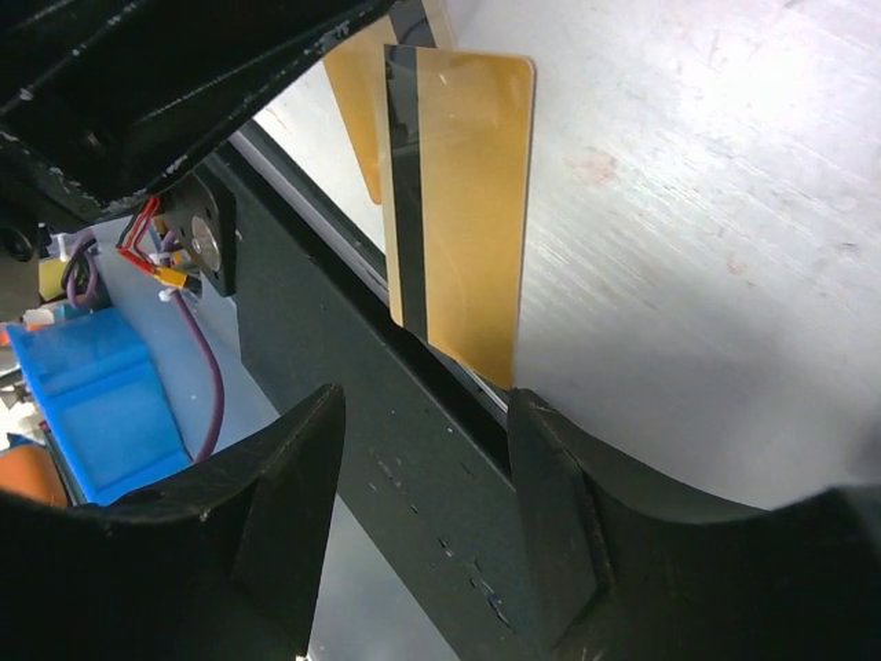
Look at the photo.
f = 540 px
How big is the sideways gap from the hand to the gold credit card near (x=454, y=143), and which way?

right 0.7 centimetres

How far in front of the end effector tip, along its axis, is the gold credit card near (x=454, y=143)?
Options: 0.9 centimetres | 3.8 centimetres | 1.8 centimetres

3.8 centimetres

